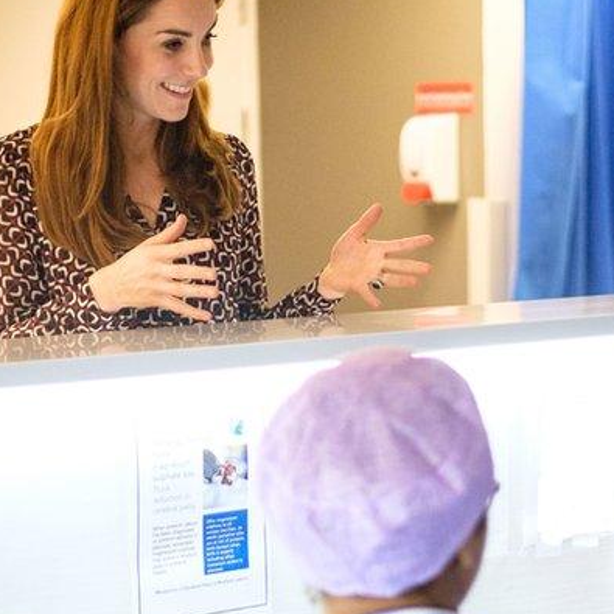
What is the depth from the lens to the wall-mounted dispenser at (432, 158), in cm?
454.7
